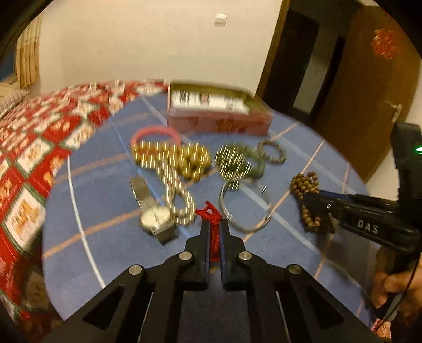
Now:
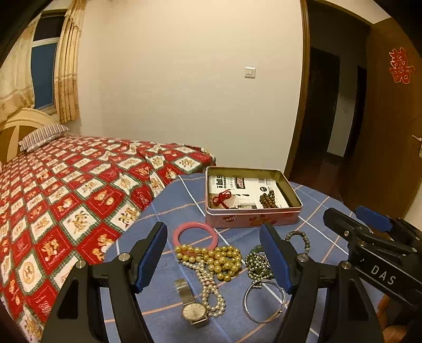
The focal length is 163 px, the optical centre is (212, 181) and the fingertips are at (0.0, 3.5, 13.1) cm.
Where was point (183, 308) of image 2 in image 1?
[141, 213]
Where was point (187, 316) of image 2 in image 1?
[146, 223]
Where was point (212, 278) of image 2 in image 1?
[177, 177]
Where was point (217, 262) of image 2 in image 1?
[182, 157]
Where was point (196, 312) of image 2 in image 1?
[158, 216]
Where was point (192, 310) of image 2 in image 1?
[153, 213]
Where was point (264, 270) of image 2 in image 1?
[239, 167]
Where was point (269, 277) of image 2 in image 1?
[246, 174]
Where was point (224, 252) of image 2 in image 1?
[189, 148]
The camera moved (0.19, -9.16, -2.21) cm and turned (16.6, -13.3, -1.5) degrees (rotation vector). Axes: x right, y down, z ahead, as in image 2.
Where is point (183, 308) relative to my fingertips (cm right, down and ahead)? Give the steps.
Same point in image 1: (141, 213)
Lens distortion: too large to triangulate
Depth by eye ≈ 16.0 cm
Right of the camera ≈ -3.8 cm
Down from the camera ≈ 16.3 cm
Offset = (right, down, depth) - fingertips = (-3.8, 16.3, 16.0) - (0.0, 3.5, 13.1) = (-3.8, 12.8, 2.9) cm
Between the fingers? no
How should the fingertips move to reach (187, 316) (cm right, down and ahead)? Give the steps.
Same point in image 1: (146, 223)
Lens distortion: too large to triangulate
Depth by eye ≈ 14.5 cm
Right of the camera ≈ -3.1 cm
Down from the camera ≈ 16.4 cm
Offset = (right, down, depth) - fingertips = (-3.1, 16.4, 14.5) - (0.0, 3.5, 13.1) = (-3.1, 12.9, 1.4) cm
Between the fingers? no
